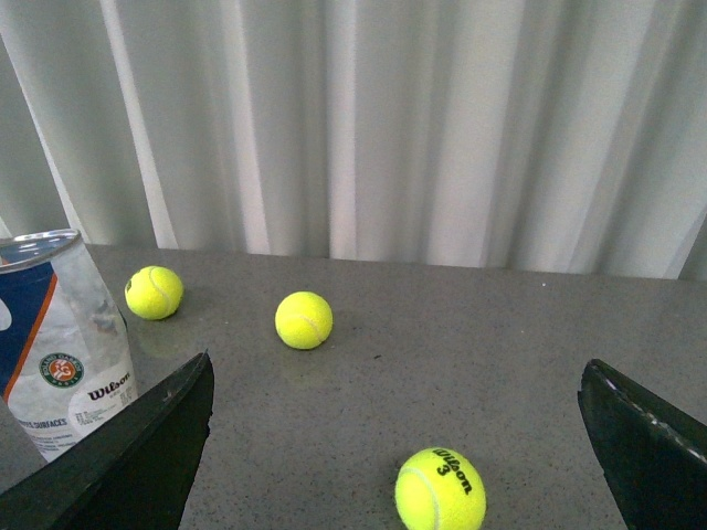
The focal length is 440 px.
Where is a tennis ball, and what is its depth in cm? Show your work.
Location: (440, 496)
Endpoints: (396, 488), (484, 488)
Span in the image = 484 - 396 = 88 px
True span: about 6.3 cm
Distance = focal length * true span / span in the image = 440 * 6.3 / 88 = 31.5 cm
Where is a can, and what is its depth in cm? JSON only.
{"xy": [67, 375], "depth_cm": 30.2}
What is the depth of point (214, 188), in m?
0.707
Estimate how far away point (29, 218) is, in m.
0.741
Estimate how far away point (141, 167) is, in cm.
66.4
